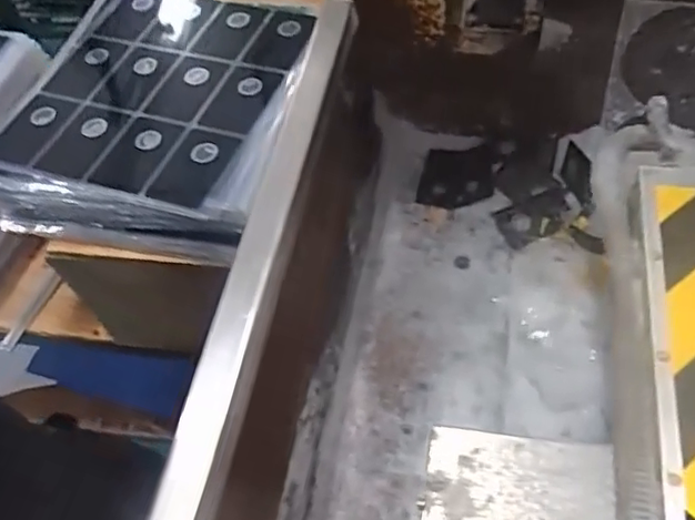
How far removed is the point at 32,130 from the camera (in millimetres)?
714

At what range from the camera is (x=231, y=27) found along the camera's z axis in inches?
30.46

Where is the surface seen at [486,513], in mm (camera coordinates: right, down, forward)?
(111, 203, 533)

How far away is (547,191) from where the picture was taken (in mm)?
853

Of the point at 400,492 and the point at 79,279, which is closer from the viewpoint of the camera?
the point at 400,492

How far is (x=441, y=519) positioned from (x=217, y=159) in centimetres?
39.2

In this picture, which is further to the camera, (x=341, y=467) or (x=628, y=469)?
(x=341, y=467)

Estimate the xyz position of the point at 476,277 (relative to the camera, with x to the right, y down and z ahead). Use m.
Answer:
(0.157, 0.022, 0.808)

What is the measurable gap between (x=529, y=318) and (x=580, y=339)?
62mm

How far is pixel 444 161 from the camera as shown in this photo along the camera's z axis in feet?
2.92

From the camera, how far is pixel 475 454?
0.56 metres

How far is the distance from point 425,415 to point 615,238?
0.27 metres

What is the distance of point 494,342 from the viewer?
763mm

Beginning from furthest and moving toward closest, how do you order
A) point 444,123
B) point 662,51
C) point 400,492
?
point 444,123 > point 662,51 > point 400,492

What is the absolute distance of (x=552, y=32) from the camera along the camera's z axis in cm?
76.0

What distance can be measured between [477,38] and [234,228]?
1.015 feet

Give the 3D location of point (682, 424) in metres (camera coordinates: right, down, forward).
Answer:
(0.250, 0.123, 0.487)

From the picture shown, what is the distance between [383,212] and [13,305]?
0.52 m

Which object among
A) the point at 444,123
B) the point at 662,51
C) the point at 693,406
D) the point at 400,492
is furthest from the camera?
the point at 444,123

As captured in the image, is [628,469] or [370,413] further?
[370,413]

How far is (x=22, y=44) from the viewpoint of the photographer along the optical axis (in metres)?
0.90

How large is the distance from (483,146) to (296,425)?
444 mm

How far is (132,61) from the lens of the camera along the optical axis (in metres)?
0.75
